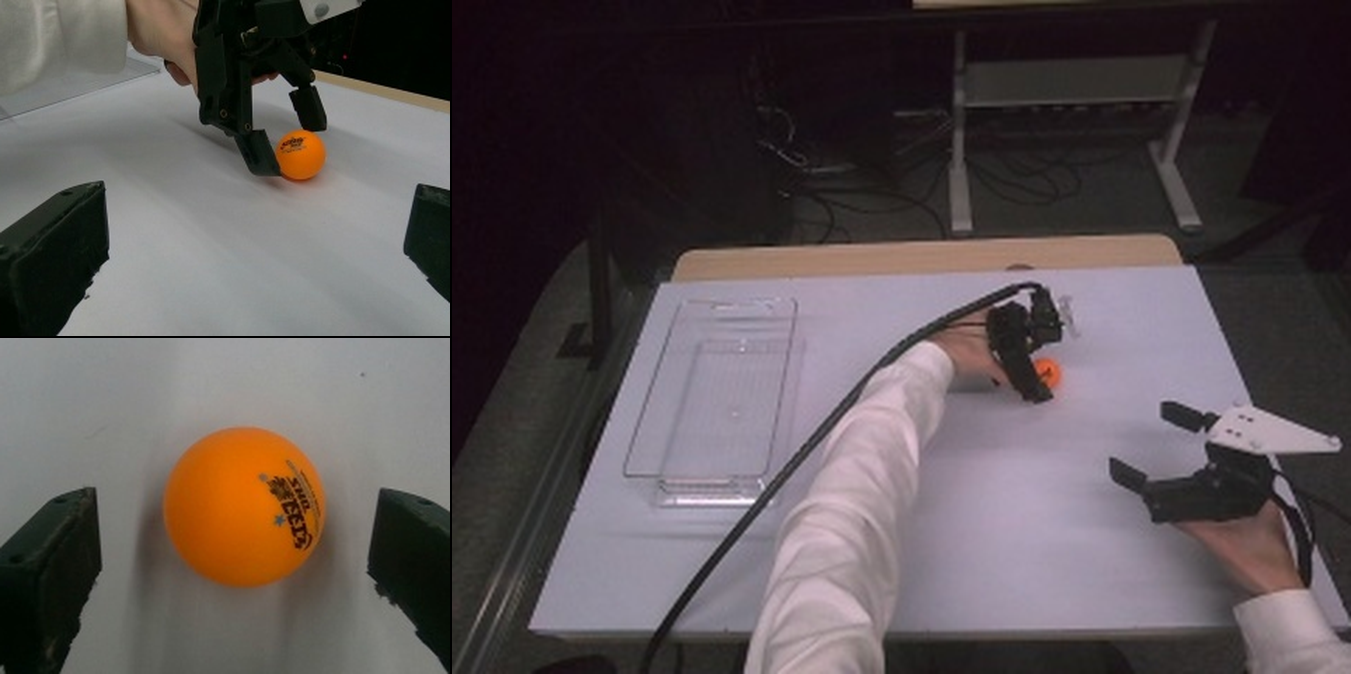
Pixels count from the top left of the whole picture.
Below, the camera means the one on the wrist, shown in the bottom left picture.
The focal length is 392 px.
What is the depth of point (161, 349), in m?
0.132
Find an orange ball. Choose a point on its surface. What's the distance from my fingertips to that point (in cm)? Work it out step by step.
Where the fingertips would meet: pixel (234, 512), depth: about 11.4 cm
Orange ball: pixel (247, 507), depth: about 8.2 cm
Forward = object depth - fingertip depth = 8.2 - 11.4 = -3.2 cm
Right of the fingertips: about 0.0 cm
Down from the fingertips: about -0.3 cm
Total distance = sqrt(forward^2 + right^2 + down^2) = sqrt((-3.2)^2 + 0.0^2 + (-0.3)^2) = 3.2 cm
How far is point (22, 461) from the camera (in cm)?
13.2
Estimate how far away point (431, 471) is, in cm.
11.8
